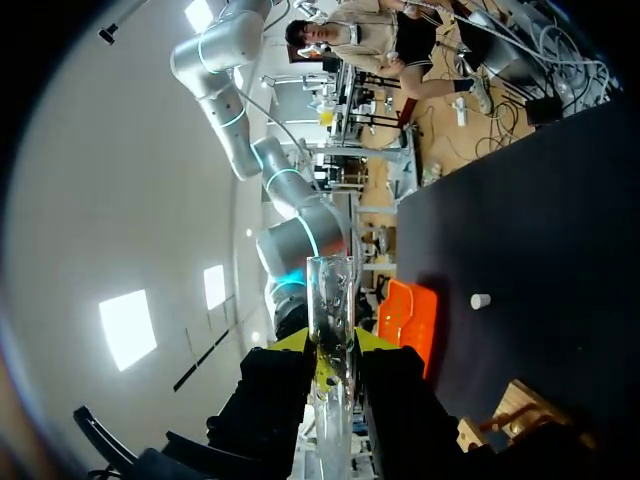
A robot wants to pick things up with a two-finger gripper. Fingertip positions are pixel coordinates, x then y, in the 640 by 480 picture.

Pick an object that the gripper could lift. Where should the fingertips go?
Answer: [[483, 286], [485, 314]]

